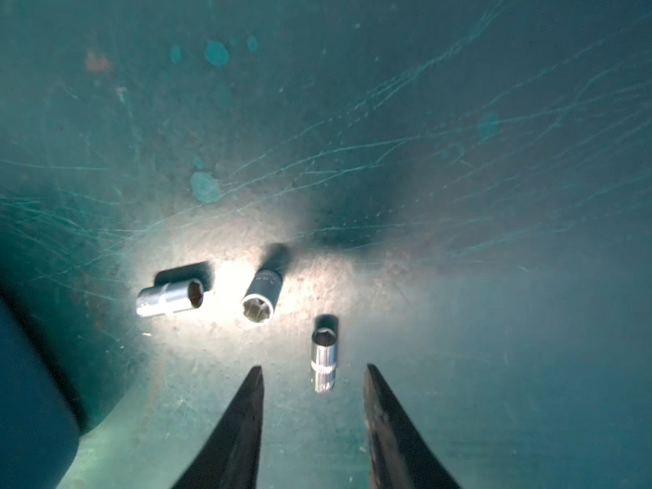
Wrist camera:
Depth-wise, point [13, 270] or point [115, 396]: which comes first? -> Between point [13, 270] and point [115, 396], the one more in the foreground is point [13, 270].
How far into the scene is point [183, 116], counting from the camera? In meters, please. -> The estimated depth of point [183, 116] from the camera is 0.10 m.
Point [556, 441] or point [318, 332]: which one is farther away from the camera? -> Of point [556, 441] and point [318, 332], the one with the larger depth is point [556, 441].
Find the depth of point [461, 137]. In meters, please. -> The distance between the lens and point [461, 137] is 0.10 m.
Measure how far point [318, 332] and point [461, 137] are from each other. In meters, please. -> Measured in 3D, the distance from point [318, 332] to point [461, 137] is 0.09 m.
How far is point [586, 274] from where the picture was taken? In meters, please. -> From the lens, point [586, 274] is about 0.12 m away.
